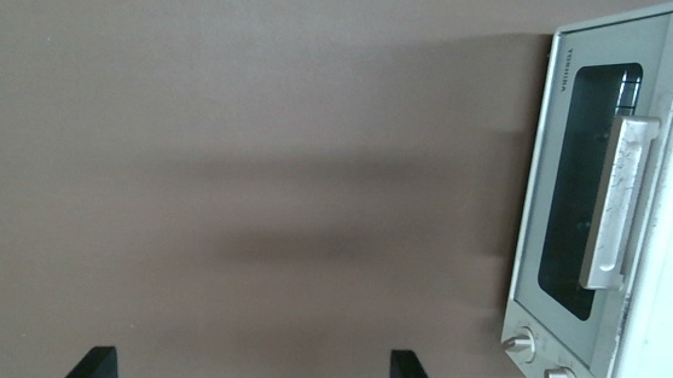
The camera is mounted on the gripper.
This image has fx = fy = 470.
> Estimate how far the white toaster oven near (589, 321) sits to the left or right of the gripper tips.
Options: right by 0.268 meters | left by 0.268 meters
right by 0.268 meters
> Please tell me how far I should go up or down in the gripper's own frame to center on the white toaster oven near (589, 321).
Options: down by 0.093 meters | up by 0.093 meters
down by 0.093 meters
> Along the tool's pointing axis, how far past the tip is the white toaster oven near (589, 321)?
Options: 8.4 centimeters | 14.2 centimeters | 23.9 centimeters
23.9 centimeters
